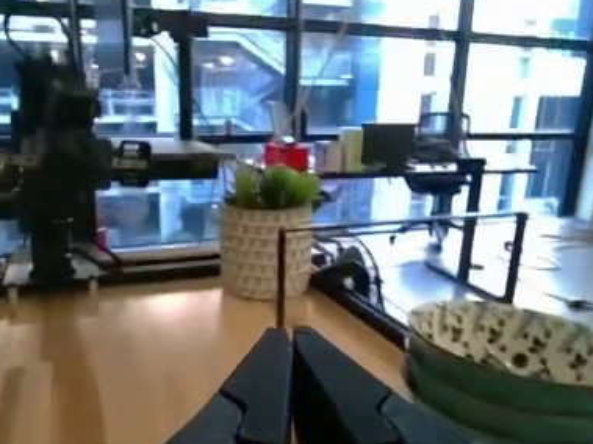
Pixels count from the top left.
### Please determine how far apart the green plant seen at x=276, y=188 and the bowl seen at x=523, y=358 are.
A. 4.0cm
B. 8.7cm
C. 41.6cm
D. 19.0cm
C

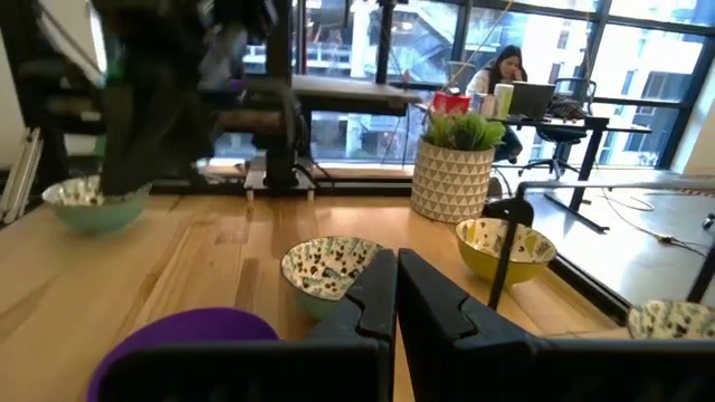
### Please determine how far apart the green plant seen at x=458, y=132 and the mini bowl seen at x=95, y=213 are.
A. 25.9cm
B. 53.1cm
B

